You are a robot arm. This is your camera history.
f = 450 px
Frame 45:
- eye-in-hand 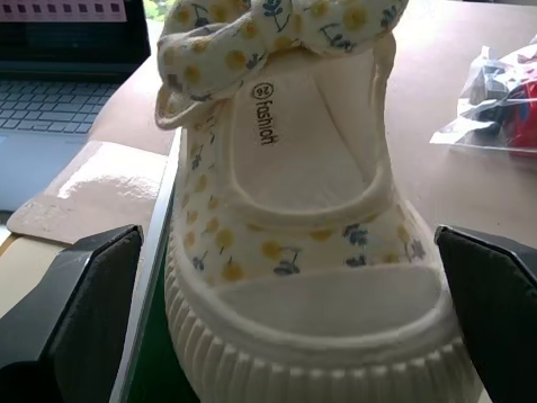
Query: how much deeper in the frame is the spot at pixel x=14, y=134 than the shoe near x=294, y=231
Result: Estimated 349 millimeters.
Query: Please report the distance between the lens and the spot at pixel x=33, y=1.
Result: Maybe 470 millimeters.
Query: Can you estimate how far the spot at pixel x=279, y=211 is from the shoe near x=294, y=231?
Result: That's roughly 6 millimeters.
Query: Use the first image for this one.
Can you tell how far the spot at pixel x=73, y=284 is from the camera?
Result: Approximately 68 millimeters.
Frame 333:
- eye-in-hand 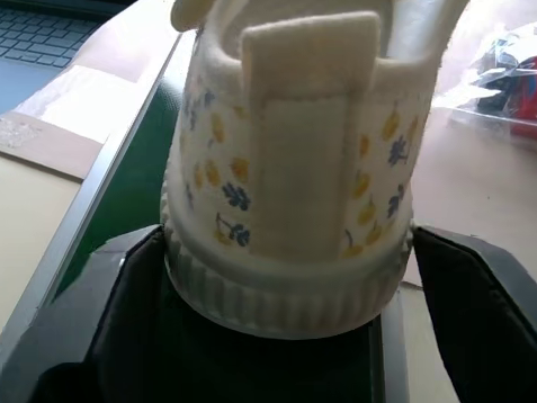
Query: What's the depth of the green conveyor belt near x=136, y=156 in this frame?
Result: Roughly 145 millimeters from the viewpoint.
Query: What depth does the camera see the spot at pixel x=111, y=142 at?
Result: That's 149 millimeters.
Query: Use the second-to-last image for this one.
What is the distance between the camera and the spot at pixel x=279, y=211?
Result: 99 millimeters.
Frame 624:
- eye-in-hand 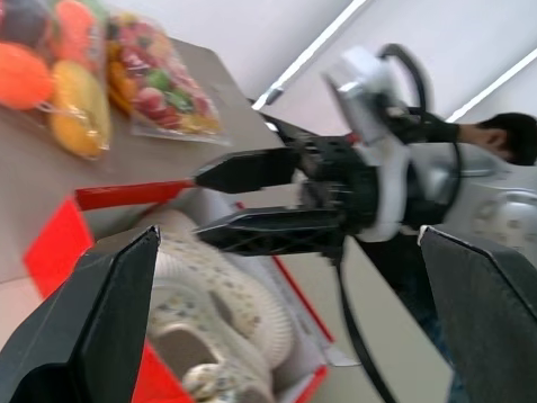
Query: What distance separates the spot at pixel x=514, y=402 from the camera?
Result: Maybe 69 millimeters.
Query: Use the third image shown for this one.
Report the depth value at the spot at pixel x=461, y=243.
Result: That's 89 millimeters.
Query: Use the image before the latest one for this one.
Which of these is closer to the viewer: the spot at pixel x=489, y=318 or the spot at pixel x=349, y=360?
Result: Should be the spot at pixel x=489, y=318.
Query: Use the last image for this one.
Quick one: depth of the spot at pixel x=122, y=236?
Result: The spot at pixel x=122, y=236 sits about 94 millimeters away.
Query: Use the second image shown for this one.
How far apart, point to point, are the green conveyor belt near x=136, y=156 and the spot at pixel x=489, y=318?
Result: Just about 112 millimeters.
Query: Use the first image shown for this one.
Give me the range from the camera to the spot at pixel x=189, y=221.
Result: I'd say 113 millimeters.
